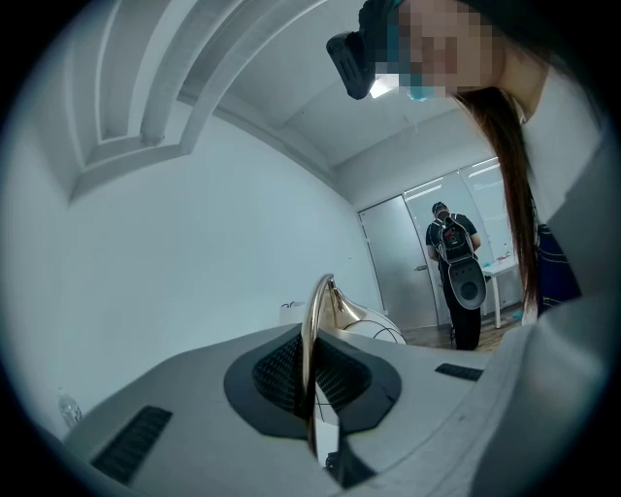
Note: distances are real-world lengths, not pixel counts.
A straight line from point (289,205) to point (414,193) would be 225.2 centimetres long.
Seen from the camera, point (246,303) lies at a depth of 67.6 centimetres.
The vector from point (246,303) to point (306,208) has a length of 100.9 centimetres.
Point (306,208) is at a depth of 138.1 centimetres.
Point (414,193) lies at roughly 211.8 centimetres from the camera.
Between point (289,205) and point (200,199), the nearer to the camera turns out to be point (200,199).
